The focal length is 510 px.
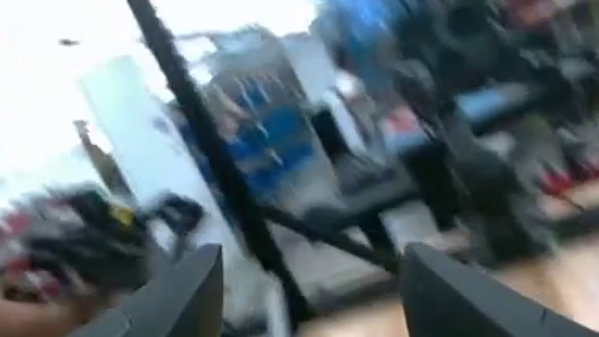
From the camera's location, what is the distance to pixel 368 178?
3.976 feet

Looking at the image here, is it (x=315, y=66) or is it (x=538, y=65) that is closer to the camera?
(x=538, y=65)

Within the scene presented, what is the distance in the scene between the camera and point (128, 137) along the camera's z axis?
355.3 cm

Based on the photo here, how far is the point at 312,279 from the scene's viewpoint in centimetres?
99.0

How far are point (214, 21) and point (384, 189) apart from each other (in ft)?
10.461

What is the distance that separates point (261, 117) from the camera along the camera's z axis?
4162 mm

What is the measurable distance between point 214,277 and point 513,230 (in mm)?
753

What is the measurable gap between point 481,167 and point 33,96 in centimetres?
358.1

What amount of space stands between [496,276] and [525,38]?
0.337 m

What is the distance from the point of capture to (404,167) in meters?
1.149

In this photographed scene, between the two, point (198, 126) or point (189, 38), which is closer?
point (198, 126)

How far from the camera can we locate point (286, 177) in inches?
165.72

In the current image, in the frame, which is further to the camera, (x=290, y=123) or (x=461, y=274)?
(x=290, y=123)

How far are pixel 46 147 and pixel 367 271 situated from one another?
3.297 metres

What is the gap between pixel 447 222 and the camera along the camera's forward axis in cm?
105.7

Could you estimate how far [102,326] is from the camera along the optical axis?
0.217 ft

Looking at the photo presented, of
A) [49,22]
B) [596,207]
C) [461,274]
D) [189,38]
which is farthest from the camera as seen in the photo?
[189,38]

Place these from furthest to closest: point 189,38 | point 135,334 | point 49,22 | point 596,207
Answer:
point 189,38 → point 49,22 → point 596,207 → point 135,334

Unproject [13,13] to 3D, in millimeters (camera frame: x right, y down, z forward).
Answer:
(-1999, -1083, 3394)

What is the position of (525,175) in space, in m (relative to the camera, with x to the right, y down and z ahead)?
(0.339, 0.011, 0.788)

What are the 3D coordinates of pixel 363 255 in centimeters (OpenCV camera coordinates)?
(10.0, 13.8, 80.7)

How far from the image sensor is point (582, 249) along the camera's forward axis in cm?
70.5

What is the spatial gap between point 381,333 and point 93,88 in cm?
328.5
